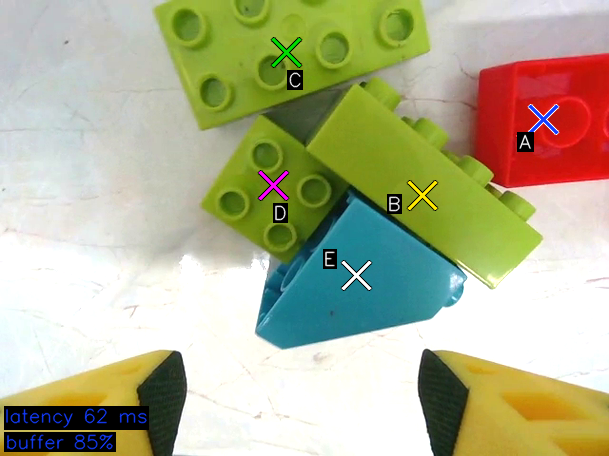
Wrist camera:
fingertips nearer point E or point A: point E
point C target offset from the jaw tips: 0.1 inches to the left, then 2.8 inches up, then 1.4 inches forward
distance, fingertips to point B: 2.1 inches
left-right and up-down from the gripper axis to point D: 0.3 inches to the left, then 1.5 inches up
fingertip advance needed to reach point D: 1.2 inches
